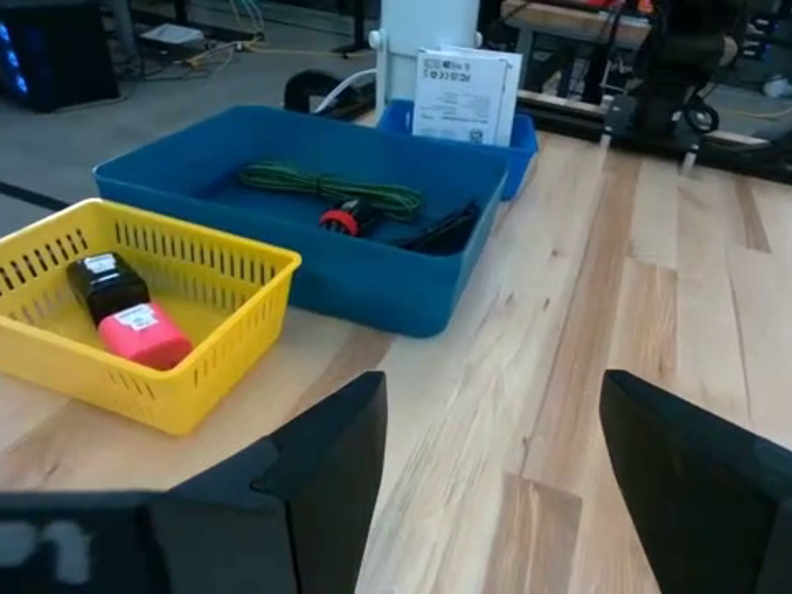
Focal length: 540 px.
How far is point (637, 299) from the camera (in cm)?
41.3
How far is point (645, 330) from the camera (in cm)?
38.1
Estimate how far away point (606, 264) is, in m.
0.451
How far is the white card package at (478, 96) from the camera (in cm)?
55.6
